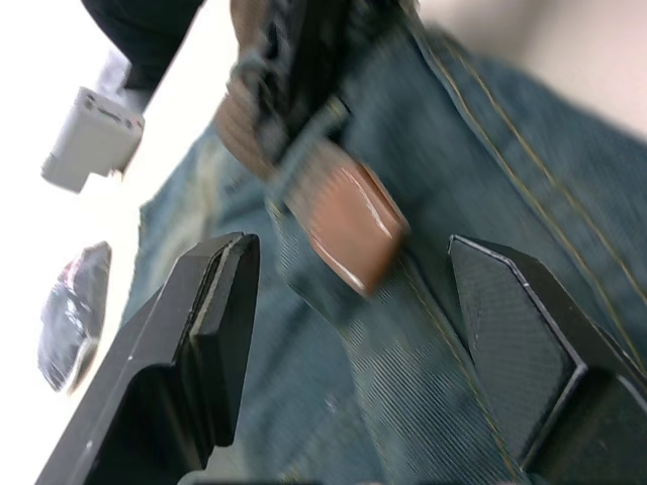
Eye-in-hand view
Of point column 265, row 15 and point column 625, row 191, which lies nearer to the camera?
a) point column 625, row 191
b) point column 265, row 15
a
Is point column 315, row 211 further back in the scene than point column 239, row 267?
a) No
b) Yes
b
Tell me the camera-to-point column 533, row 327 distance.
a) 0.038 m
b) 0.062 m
b
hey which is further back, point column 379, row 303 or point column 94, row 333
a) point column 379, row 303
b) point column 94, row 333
b
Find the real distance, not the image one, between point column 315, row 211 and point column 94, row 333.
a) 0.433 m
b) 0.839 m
a
